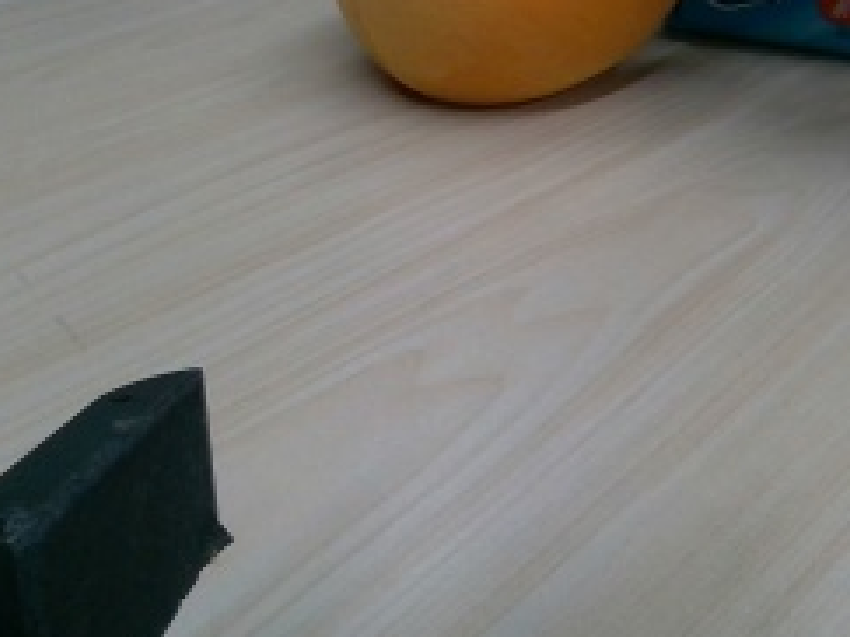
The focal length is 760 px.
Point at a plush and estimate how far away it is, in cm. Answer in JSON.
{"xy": [491, 15], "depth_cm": 27.2}
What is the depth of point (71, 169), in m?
0.270
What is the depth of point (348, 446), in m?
0.185
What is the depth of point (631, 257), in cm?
24.0
